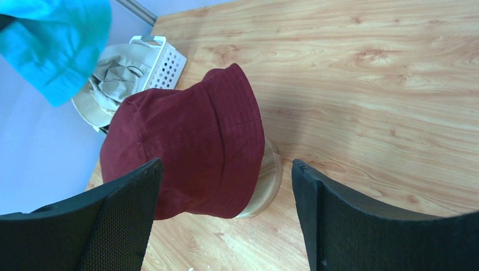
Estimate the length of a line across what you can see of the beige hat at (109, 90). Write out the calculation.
True size ≈ 26.6 cm
Opposite edges: (88, 123), (140, 44)
Size in pixels = √((140 − 88)² + (123 − 44)²) = 95 px
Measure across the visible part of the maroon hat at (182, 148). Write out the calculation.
True size ≈ 16.3 cm
Opposite edges: (164, 89), (202, 213)
Size in pixels = √((202 − 164)² + (213 − 89)²) = 130 px
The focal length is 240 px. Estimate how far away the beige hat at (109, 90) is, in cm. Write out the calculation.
Depth = focal length × true size / size in pixels = 240 × 26.6 / 95 = 67.2 cm
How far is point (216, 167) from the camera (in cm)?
26.8
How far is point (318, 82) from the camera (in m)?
0.40
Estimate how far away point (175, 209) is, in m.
0.27
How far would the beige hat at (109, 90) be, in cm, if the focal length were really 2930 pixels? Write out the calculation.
Depth = focal length × true size / size in pixels = 2930 × 26.6 / 95 = 820.4 cm
